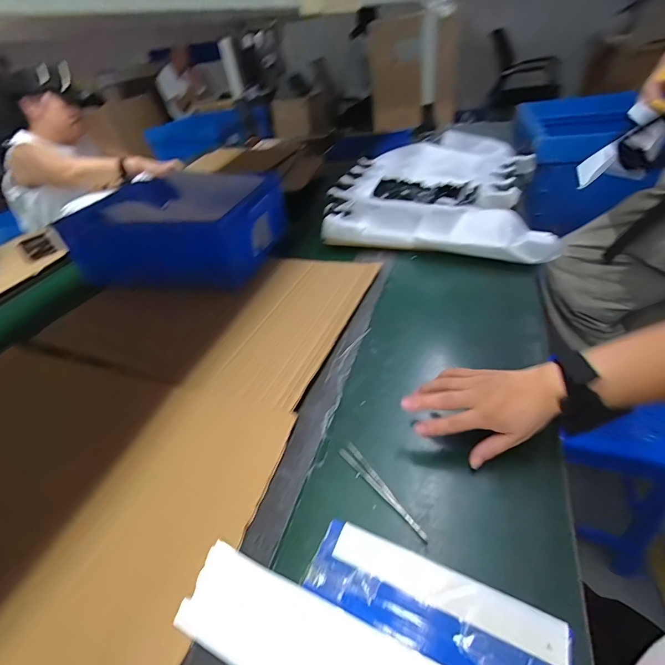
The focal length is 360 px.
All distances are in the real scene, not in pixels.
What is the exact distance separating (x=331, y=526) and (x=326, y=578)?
0.145ft

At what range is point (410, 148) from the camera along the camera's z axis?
3.430 feet

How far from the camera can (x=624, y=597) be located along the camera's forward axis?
3.075 ft

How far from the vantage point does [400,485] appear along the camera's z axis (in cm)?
38.6

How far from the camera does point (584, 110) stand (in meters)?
1.328

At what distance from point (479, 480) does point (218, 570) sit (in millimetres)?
274

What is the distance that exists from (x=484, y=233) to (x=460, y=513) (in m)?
0.503

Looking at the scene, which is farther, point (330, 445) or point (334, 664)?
point (330, 445)

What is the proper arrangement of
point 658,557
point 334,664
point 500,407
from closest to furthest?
point 334,664 < point 500,407 < point 658,557

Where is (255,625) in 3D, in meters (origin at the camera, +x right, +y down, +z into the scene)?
(-0.065, 0.246, 0.303)

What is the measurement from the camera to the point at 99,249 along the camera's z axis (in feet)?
2.503

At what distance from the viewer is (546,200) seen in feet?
3.546

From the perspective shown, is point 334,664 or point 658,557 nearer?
point 334,664

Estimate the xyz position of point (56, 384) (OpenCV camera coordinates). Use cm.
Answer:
(-55.6, 10.6, 72.9)

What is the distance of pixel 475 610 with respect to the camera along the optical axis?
0.969ft

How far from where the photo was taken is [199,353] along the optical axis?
814mm

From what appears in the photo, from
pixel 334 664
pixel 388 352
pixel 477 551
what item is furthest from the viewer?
pixel 388 352

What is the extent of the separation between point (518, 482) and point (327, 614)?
0.749 feet

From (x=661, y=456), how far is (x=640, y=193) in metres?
0.525

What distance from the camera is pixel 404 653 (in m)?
0.279

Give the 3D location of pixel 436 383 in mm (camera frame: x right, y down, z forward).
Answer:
(119, 59, 415)

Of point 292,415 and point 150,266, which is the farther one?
point 150,266

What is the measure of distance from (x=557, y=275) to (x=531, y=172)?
390 millimetres
